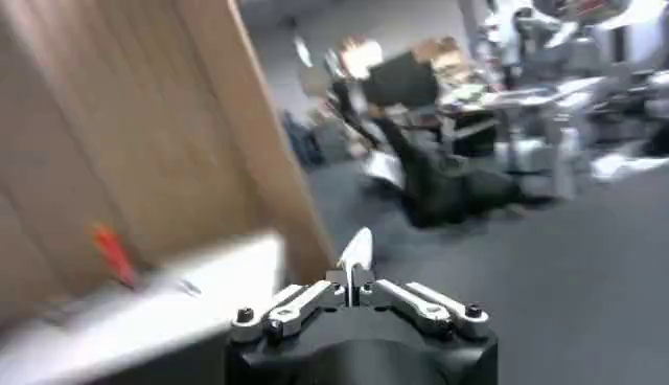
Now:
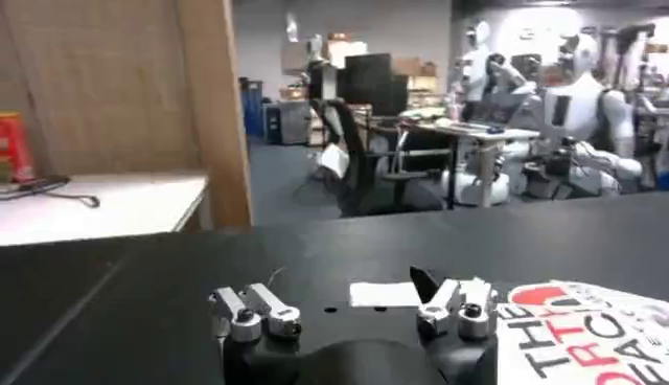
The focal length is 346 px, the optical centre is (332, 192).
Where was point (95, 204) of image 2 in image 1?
[195, 290]
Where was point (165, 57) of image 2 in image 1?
[210, 129]
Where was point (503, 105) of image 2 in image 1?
[548, 61]
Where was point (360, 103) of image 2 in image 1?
[392, 103]
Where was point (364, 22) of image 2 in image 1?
[370, 22]
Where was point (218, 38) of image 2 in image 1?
[255, 100]
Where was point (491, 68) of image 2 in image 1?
[521, 25]
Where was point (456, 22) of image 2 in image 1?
out of view
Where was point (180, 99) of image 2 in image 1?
[233, 163]
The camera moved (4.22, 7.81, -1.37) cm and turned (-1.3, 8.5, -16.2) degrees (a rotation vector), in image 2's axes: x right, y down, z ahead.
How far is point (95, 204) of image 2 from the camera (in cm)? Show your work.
Same point in image 1: (195, 290)
Lens distortion: small
Without the rotation = (195, 290) rotated by (1.3, -8.5, 16.2) degrees = (110, 236)
Shift in y = 236 - 204 = 32 px
Pixels from centre = 236 - 192 = 44 px
Depth = (focal length × move down - pixels from centre × move ahead) / shift = (346 × 7.81 - 44 × (-1.37)) / 32 = (2702.26 - (-60.28)) / 32 = 2762.54 / 32 = 86.3 cm
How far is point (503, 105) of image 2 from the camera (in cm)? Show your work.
Same point in image 1: (548, 61)
Lens distortion: small
Without the rotation = (548, 61) rotated by (1.3, -8.5, 16.2) degrees = (510, 117)
Shift in y = 117 - 105 = 12 px
Pixels from centre = 117 - 192 = -75 px
Depth = (focal length × move down - pixels from centre × move ahead) / shift = (346 × 7.81 - (-75) × (-1.37)) / 12 = (2702.26 - 102.75) / 12 = 2599.51 / 12 = 216.6 cm
